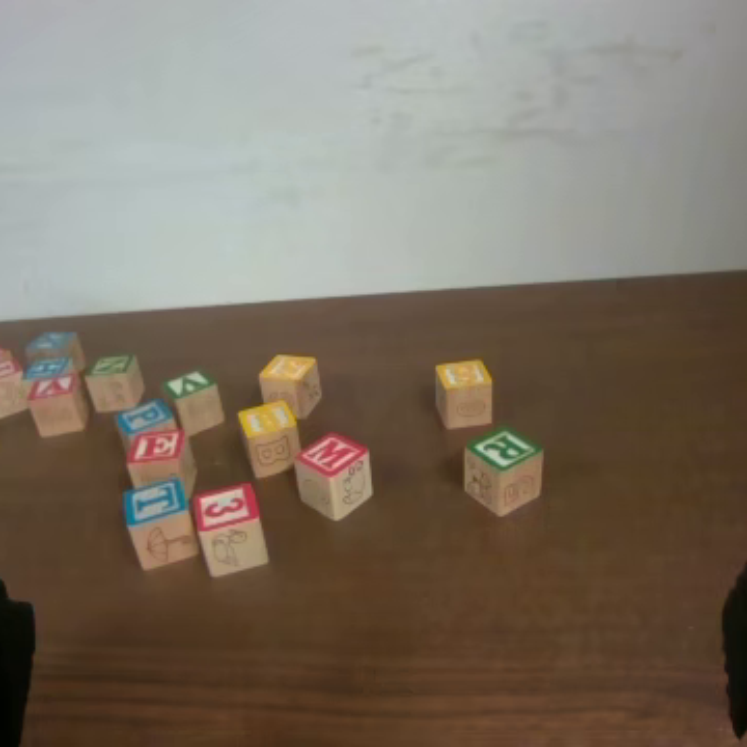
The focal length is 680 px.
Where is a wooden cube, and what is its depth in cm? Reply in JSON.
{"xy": [335, 480], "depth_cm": 35.2}
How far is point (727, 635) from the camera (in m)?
0.094
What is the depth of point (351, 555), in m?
0.339
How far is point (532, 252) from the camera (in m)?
0.602
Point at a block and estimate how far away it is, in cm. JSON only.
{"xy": [505, 457], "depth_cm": 34.6}
